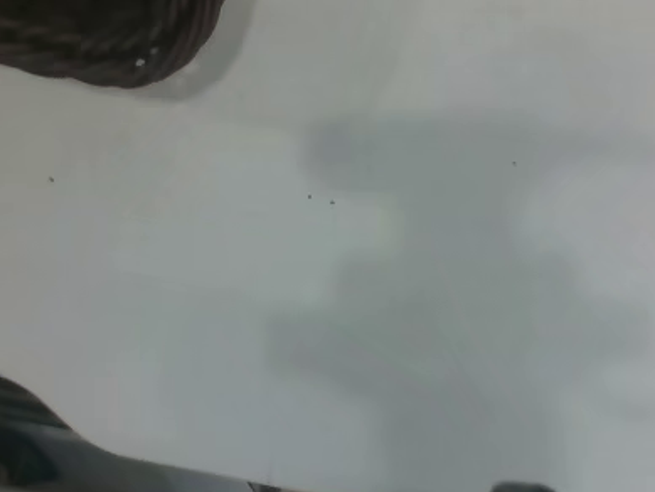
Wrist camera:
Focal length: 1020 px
The surface at (133, 487) vs the surface at (128, 309), which is nearer the lens?
(1) the surface at (128, 309)
(2) the surface at (133, 487)
(1) the surface at (128, 309)
What's the depth of the surface at (401, 469) in this frame?
(1) 276 cm
(2) 82 cm
(3) 45 cm
(4) 151 cm
(3) 45 cm
Please compute the straight-line distance between the surface at (519, 233) and the surface at (573, 299).
(1) 12 cm
(2) 4 cm
(3) 7 cm
(2) 4 cm
Give me the range from the camera to the surface at (573, 299).
(1) 45 cm
(2) 28 cm
(1) 45 cm
Need depth of the surface at (239, 221) from the camera.
(1) 44 cm
(2) 20 cm
(1) 44 cm
The surface at (519, 233) is how far from the camera?
(1) 44 cm
(2) 26 cm
(1) 44 cm
how far away is the surface at (261, 262) from the camera in this shot
(1) 29 cm
(2) 98 cm
(3) 44 cm
(4) 65 cm
(3) 44 cm
How far does the surface at (133, 487) sit from the surface at (261, 262)?
(1) 125 cm
(2) 47 cm
(3) 77 cm
(2) 47 cm
